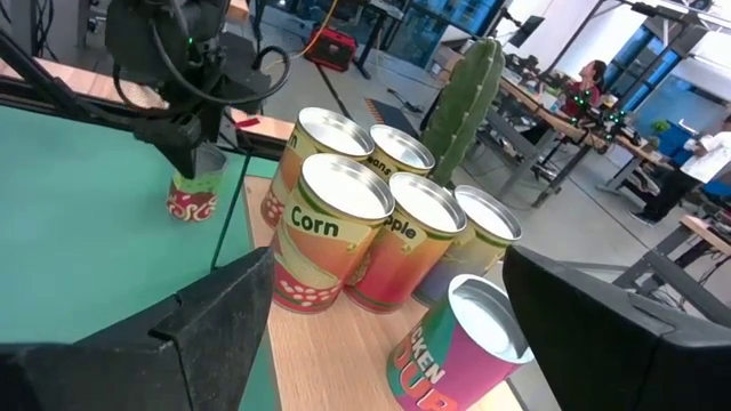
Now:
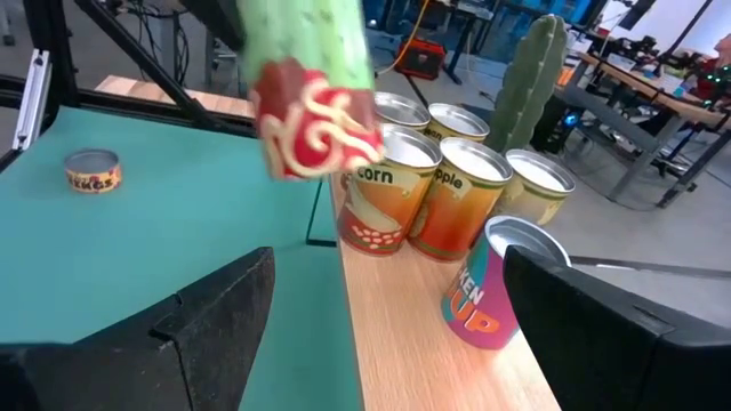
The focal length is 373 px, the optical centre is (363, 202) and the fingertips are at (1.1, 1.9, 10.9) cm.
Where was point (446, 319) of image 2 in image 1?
[393, 392]
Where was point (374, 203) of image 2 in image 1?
[311, 258]
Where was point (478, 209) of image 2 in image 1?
[427, 258]
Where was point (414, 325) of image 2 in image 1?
[354, 400]
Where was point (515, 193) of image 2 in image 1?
[466, 239]
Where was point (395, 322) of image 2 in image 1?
[334, 401]
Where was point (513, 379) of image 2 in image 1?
out of view
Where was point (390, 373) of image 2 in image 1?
out of view
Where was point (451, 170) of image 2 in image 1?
[404, 218]
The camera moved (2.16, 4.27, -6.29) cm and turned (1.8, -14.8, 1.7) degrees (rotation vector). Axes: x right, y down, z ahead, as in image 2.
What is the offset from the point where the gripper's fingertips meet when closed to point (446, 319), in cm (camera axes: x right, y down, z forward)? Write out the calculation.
Same point in image 1: (393, 392)
Lens distortion: small
Without the rotation = (393, 392) rotated by (-1.8, 14.8, -1.7) degrees = (502, 416)
Shift in y = 416 - 319 = 97 px
Pixels from centre = 416 - 202 = 214 px
Depth = (focal length * move down - pixels from centre * move ahead) / shift = (373 * 4.27 - 214 * (-6.29)) / 97 = (1592.71 - (-1346.06)) / 97 = 2938.77 / 97 = 30.3 cm
Right of the camera = (x - centre x) * depth / focal length = (446 - 363) * 30.3 / 373 = 6.7 cm
Down from the camera = (y - centre y) * depth / focal length = (319 - 202) * 30.3 / 373 = 9.5 cm
From the fingertips = (right, down, depth) - fingertips = (6.7, 9.5, 30.3) - (1.1, 1.9, 10.9) = (5.6, 7.6, 19.4) cm
Is that point where the fingertips would close? no
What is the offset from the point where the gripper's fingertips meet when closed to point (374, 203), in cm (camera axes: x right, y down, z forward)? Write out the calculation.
Same point in image 1: (311, 258)
Lens distortion: small
Without the rotation = (311, 258) rotated by (-1.8, 14.8, -1.7) degrees = (410, 270)
Shift in y = 270 - 203 = 67 px
Pixels from centre = 270 - 202 = 68 px
Depth = (focal length * move down - pixels from centre * move ahead) / shift = (373 * 4.27 - 68 * (-6.29)) / 67 = (1592.71 - (-427.72)) / 67 = 2020.43 / 67 = 30.2 cm
Right of the camera = (x - centre x) * depth / focal length = (374 - 363) * 30.2 / 373 = 0.9 cm
Down from the camera = (y - centre y) * depth / focal length = (203 - 202) * 30.2 / 373 = 0.1 cm
From the fingertips = (right, down, depth) - fingertips = (0.9, 0.1, 30.2) - (1.1, 1.9, 10.9) = (-0.2, -1.8, 19.3) cm
Is that point where the fingertips would close? no
